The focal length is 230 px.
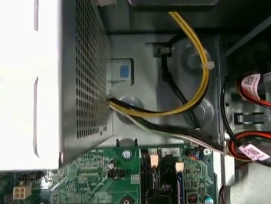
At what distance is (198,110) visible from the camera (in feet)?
0.736

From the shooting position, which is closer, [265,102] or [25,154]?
[25,154]

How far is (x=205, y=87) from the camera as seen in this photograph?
15.9cm

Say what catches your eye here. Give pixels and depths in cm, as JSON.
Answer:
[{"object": "pale box", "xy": [3, 63], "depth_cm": 7.3}]

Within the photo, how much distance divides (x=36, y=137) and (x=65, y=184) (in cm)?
15.5

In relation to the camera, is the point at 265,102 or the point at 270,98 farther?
the point at 270,98

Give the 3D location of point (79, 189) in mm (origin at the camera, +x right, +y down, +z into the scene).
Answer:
(-50, 78, 209)

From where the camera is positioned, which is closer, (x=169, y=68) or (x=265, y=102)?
(x=265, y=102)

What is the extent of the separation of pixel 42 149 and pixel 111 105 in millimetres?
132

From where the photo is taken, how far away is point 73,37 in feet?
0.297

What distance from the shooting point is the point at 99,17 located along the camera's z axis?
16.0cm

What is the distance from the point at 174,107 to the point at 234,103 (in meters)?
0.058

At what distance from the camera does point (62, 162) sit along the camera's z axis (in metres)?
0.072

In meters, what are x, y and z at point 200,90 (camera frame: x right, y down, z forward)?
(0.046, -0.008, 0.161)

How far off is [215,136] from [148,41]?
11.3cm

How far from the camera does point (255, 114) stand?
0.218 m

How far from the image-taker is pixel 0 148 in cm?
7.2

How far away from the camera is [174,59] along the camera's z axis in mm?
230
